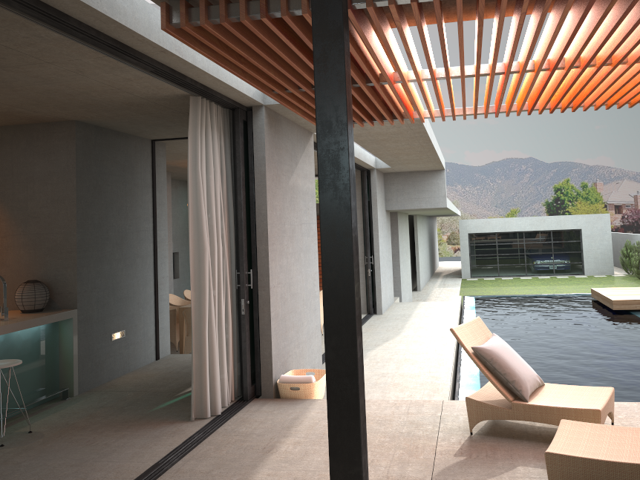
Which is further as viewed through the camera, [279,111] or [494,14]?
[279,111]

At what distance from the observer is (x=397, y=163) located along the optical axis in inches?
541

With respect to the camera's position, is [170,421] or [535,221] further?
[535,221]

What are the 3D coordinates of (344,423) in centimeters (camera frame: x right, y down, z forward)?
(9, 67, 247)

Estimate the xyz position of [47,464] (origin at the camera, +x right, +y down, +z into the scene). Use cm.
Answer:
(-201, 165, 508)

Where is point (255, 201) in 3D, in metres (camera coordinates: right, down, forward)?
(-0.66, -0.40, 6.74)

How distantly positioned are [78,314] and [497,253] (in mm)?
26092

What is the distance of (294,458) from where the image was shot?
197 inches

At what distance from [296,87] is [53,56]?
182 centimetres

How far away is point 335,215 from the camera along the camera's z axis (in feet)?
8.07

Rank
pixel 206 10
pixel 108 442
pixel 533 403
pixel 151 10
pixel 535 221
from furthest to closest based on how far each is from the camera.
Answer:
pixel 535 221 > pixel 108 442 > pixel 533 403 > pixel 151 10 > pixel 206 10

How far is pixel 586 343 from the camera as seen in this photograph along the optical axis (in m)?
10.4

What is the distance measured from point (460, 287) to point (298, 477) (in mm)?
22935

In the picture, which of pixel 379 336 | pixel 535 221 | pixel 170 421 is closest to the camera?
pixel 170 421

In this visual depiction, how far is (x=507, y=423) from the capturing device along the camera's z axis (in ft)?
18.2

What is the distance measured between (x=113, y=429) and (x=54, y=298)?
2031 millimetres

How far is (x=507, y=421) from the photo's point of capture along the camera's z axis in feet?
18.4

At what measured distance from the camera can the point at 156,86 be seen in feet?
18.6

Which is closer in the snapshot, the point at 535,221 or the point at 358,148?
the point at 358,148

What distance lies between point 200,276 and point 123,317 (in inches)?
99.0

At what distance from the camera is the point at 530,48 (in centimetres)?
410

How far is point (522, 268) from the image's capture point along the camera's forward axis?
30.7m

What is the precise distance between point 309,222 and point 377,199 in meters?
6.57
